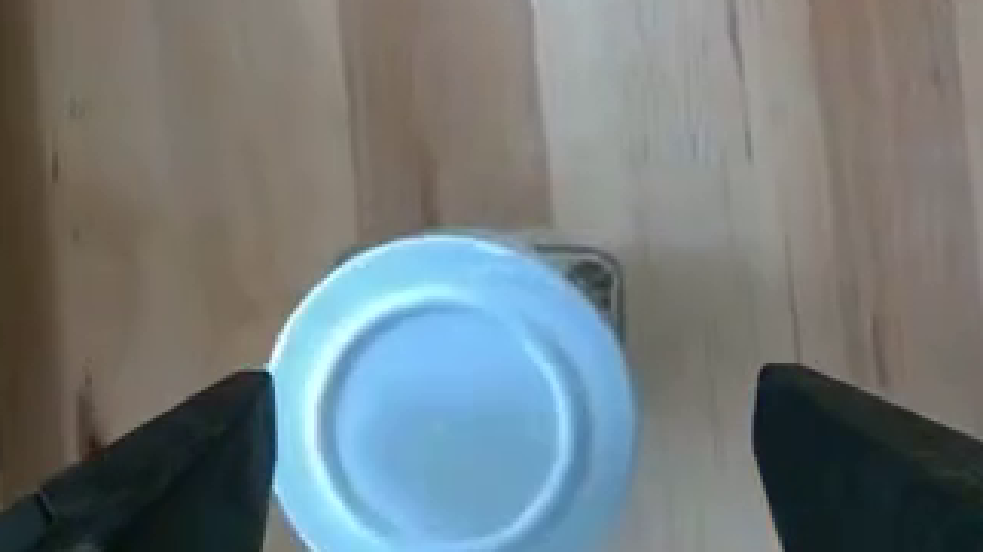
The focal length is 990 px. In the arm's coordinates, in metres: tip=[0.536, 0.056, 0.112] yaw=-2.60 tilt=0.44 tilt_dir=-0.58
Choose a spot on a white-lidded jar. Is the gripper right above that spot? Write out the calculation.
White-lidded jar: at (456, 391)
Spot straight below the gripper: (524, 406)
Offset right in the picture ~ -0.008 m
Offset up in the picture ~ 0.001 m
Picture right, in the arm's axes = (cos(yaw), sin(yaw)) = (cos(-2.60), sin(-2.60)) = (-0.857, -0.516)
Picture up, in the arm's axes = (-sin(yaw), cos(yaw)) = (0.516, -0.857)
Move = offset right * picture right + offset up * picture up = -0.008 * (-0.857, -0.516) + 0.001 * (0.516, -0.857) = (0.007, 0.003) m
Target = tip + move = (0.536, 0.056) + (0.007, 0.003) = (0.543, 0.059) m
Length of the move = sqrt(0.007**2 + 0.003**2) = 0.008 m
Lined up (within 0.02 m)? 0.008 < 0.02, so yes
